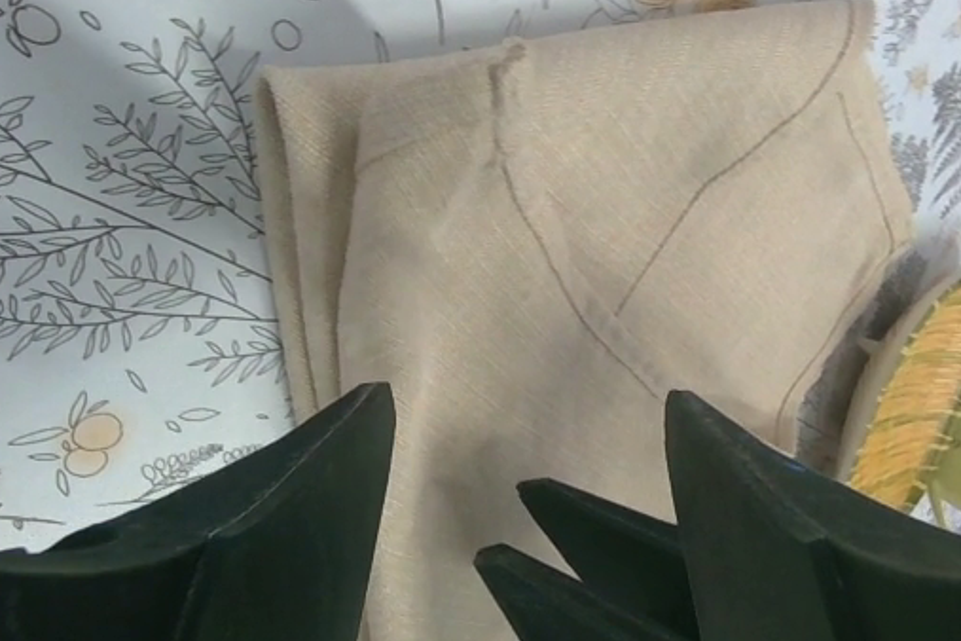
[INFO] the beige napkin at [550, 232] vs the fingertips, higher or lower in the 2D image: higher
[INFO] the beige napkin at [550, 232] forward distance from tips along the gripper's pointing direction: 0.065 metres
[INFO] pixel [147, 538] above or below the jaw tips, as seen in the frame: below
